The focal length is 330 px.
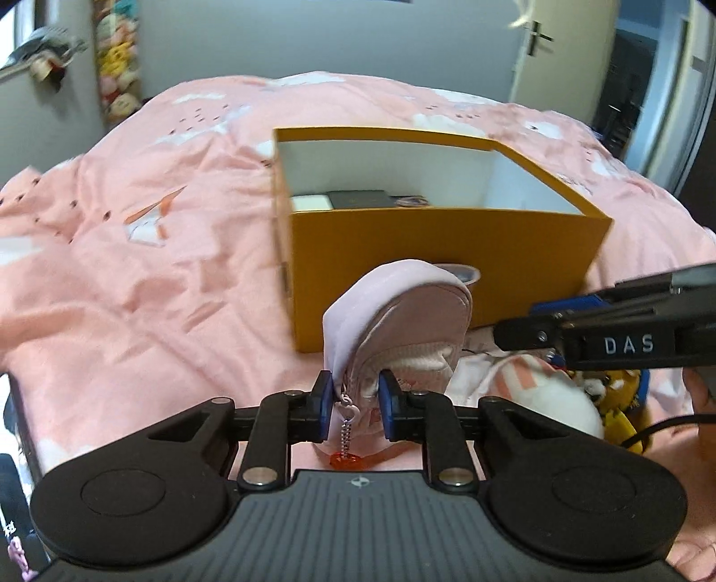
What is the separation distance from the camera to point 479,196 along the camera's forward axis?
418 millimetres

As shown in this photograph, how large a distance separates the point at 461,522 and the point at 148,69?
2057mm

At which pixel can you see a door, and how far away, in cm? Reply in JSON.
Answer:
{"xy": [551, 49], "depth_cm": 133.5}

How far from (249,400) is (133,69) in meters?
1.922

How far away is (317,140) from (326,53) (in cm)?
153.8

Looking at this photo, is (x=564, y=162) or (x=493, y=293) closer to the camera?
(x=493, y=293)

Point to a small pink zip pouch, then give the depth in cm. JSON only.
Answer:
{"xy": [403, 323], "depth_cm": 13.3}

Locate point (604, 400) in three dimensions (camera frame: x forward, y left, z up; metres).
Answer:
(0.196, -0.188, -0.080)

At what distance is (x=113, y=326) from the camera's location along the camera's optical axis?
156 millimetres

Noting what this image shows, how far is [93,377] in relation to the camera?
0.418 ft

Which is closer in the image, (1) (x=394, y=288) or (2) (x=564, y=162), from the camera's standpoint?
(1) (x=394, y=288)

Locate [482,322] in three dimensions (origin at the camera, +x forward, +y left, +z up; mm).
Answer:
(264, -101, -21)

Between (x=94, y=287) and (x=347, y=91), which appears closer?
(x=94, y=287)

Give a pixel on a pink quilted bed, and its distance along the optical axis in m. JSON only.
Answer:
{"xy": [134, 269], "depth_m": 0.224}

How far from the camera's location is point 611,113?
2.446 metres

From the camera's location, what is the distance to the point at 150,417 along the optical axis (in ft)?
0.406

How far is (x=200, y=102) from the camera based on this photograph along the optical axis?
0.666 meters

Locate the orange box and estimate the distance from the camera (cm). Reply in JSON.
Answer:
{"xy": [447, 235], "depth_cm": 19.4}

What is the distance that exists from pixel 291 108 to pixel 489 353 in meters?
0.464

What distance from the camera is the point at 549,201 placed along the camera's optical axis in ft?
1.005

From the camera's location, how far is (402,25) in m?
1.296
